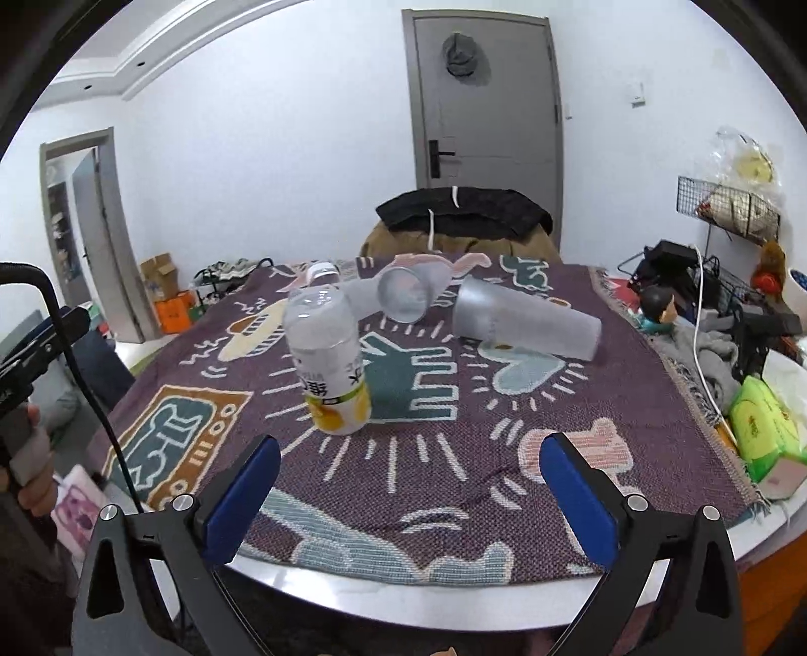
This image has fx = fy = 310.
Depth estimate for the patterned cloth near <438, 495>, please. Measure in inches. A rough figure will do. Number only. 9
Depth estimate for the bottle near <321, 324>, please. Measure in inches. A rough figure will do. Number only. 9
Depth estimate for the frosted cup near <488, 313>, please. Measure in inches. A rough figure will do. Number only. 15
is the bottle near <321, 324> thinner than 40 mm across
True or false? False
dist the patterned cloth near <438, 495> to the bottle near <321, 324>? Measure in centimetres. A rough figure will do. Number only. 16
